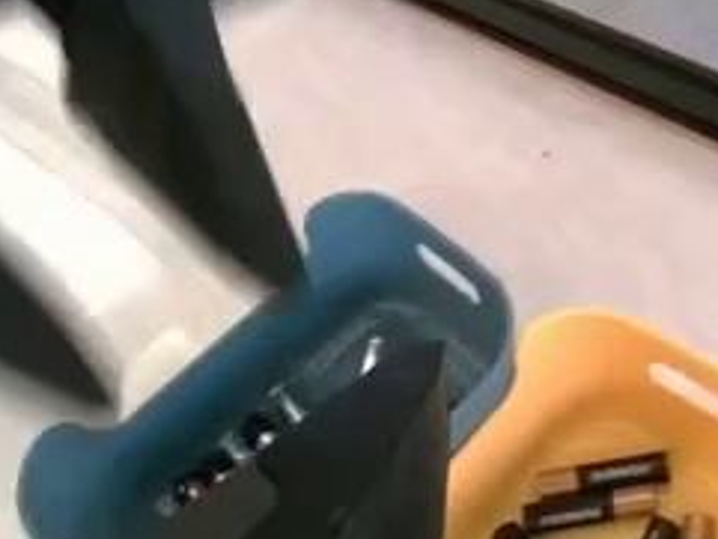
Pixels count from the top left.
From the surface at (659,221) to the surface at (662,418) it is 9.9cm.
The surface at (43,147) is at a depth of 53.1cm.
Between the surface at (615,364) and the surface at (659,221), the more distant from the lens is the surface at (659,221).
In the depth comparison of the surface at (25,355) and the surface at (496,346), the closer one is the surface at (25,355).
The surface at (707,448) has a depth from the camera of 29.6cm.
The range from the camera to the surface at (662,418) is 30.4cm.
The distance from the surface at (43,147) to the surface at (496,346) is 30.9cm.
